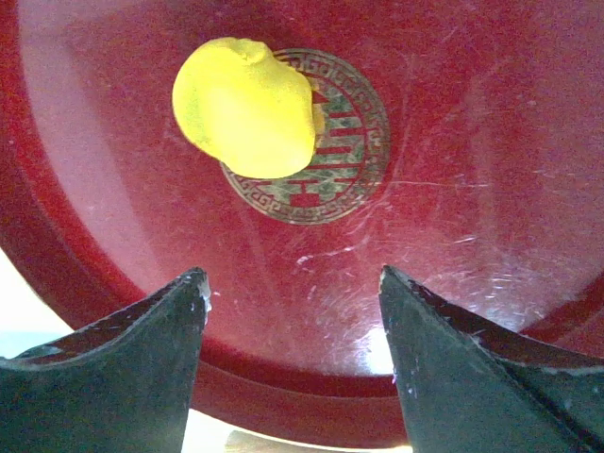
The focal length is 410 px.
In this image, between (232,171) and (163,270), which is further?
(163,270)

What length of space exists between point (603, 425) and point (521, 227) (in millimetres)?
123

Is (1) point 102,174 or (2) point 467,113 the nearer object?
(2) point 467,113

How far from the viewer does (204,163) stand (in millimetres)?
172

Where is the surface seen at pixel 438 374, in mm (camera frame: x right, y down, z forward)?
(30, 32, 89)

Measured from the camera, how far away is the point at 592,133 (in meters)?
0.137

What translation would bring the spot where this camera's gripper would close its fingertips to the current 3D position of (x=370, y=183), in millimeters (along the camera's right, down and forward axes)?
(31, -35, 12)

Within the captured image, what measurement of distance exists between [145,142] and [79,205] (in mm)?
53

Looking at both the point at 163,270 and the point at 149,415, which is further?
the point at 163,270

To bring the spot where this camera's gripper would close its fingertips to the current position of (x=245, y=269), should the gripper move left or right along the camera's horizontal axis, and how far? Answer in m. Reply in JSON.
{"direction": "left", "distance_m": 0.023}

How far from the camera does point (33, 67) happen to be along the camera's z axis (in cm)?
16.7

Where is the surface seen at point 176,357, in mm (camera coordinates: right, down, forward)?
(-34, 35, 109)

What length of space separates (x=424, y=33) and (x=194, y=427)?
0.261 metres

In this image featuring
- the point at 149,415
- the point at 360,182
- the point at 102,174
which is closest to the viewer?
the point at 149,415

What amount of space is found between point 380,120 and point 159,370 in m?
0.111

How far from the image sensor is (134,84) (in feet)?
0.531

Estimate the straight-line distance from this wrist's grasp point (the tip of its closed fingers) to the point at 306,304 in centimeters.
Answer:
5.1

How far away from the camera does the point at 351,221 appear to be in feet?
0.561

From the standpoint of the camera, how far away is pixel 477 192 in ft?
0.507

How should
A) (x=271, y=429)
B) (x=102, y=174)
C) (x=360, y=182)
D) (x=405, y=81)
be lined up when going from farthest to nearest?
1. (x=271, y=429)
2. (x=102, y=174)
3. (x=360, y=182)
4. (x=405, y=81)

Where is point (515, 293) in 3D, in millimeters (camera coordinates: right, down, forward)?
(89, 28, 171)

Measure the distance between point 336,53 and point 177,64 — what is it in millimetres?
61

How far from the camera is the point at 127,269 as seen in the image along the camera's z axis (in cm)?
20.8

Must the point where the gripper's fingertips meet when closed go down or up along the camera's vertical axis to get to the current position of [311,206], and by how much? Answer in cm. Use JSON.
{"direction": "up", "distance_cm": 2.6}

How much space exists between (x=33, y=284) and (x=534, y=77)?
0.231 meters

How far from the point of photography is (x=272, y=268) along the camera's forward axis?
0.623 ft

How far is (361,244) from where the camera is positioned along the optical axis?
0.175 metres
